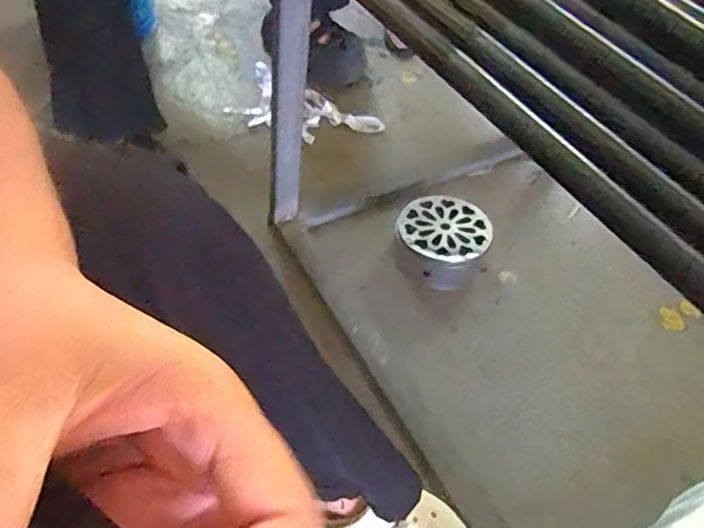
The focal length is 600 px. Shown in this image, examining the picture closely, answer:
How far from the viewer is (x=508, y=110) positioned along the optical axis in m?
0.300

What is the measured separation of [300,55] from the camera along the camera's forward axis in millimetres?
739

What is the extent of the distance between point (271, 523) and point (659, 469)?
2.513 feet

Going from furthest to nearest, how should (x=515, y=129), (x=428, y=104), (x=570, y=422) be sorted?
(x=428, y=104)
(x=570, y=422)
(x=515, y=129)

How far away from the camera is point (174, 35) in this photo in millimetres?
1202

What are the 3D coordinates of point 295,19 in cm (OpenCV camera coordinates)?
(-6.7, -28.3, 70.4)

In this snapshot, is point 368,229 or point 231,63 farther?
point 231,63

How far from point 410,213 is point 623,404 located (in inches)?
15.44

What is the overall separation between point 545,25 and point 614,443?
2.025 ft

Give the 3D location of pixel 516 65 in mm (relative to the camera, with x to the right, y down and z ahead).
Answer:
(84, -102, 321)

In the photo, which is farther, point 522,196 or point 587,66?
point 522,196

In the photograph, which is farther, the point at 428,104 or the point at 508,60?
the point at 428,104

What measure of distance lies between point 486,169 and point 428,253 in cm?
27.4

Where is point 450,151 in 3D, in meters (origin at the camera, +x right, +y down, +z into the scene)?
(0.174, -0.202, 1.105)

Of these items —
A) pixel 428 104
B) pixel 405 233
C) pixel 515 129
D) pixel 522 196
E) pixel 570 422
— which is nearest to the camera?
pixel 515 129

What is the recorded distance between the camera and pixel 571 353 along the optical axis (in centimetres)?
86.6

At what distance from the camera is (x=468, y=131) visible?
3.652ft

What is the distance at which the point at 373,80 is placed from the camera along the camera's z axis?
1172 mm

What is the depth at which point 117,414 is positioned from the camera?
13.8 cm

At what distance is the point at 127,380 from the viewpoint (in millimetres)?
141

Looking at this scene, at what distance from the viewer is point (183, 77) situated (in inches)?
45.86

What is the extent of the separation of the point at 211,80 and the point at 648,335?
875mm

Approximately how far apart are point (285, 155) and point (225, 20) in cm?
61.6
